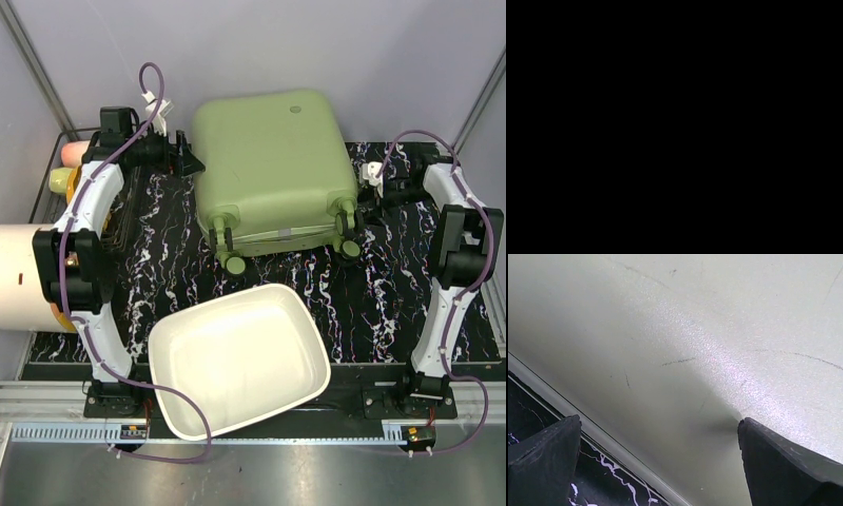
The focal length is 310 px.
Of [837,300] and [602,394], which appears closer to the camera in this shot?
[602,394]

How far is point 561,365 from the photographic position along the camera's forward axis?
0.153 meters

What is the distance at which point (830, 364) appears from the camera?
17.9cm

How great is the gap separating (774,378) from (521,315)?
0.131 m

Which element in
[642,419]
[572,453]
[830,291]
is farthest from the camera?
[830,291]

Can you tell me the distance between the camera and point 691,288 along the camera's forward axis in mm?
155

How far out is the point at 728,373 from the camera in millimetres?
158

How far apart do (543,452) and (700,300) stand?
10.2cm

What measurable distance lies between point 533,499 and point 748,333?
0.409 feet

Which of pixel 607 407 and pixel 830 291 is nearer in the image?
pixel 607 407

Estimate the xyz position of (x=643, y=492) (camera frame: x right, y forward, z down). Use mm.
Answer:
(-37, 348, 129)

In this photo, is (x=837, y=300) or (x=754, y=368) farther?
(x=837, y=300)

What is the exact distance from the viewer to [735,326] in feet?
0.529

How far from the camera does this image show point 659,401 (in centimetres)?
15.4

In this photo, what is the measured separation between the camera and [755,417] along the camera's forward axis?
16.1 centimetres

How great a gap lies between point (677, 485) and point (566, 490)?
0.226 feet

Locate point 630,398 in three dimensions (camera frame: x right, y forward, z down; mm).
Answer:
(-23, 154, 9)

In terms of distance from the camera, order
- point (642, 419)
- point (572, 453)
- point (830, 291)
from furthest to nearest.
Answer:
point (830, 291)
point (642, 419)
point (572, 453)

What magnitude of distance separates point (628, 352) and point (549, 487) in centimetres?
7.0

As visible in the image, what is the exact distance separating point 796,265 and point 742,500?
0.445ft

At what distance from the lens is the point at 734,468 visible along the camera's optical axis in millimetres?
164

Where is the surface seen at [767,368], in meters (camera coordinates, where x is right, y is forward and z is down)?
(0.048, 0.165, -0.006)

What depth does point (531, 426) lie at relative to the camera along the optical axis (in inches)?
12.65
